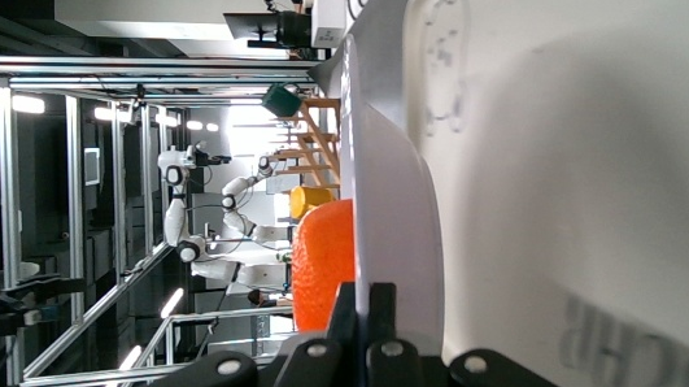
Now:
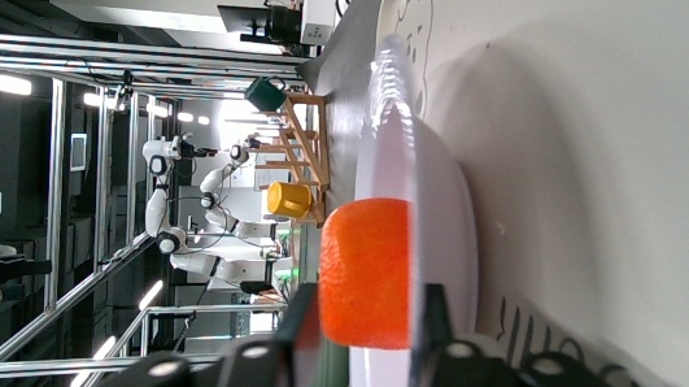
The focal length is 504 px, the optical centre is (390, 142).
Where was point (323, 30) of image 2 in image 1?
[335, 33]
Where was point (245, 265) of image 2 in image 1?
[266, 269]
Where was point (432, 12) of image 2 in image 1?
[468, 17]
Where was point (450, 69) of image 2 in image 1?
[494, 73]
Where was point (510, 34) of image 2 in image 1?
[564, 39]
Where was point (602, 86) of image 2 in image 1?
[676, 91]
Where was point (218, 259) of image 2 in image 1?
[239, 264]
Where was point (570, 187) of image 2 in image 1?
[644, 188]
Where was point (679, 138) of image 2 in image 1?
out of view
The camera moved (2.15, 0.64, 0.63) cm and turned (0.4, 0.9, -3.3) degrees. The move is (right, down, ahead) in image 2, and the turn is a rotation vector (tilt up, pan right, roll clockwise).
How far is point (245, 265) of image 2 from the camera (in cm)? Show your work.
Same point in image 1: (266, 269)
Lens distortion: small
Without the rotation = (266, 269) rotated by (-0.4, -0.9, 3.3) degrees = (250, 266)
Parallax in x = 250 − 245 = 5 px, too small to triangulate
Estimated depth ≈ 271.6 cm
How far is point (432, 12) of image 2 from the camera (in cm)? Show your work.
Same point in image 1: (468, 17)
Lens distortion: small
Without the rotation = (468, 17) rotated by (-0.4, -0.9, 3.3) degrees = (467, 25)
Parallax in x = 467 − 432 = 35 px
Pixels from centre = 467 − 390 = 77 px
Depth = (focal length × move right − pixels from centre × move ahead) / parallax = (504 × 2.15 − 77 × 0.63) / 35 = (1083.6 − 48.51) / 35 = 1035.09 / 35 = 29.6 cm
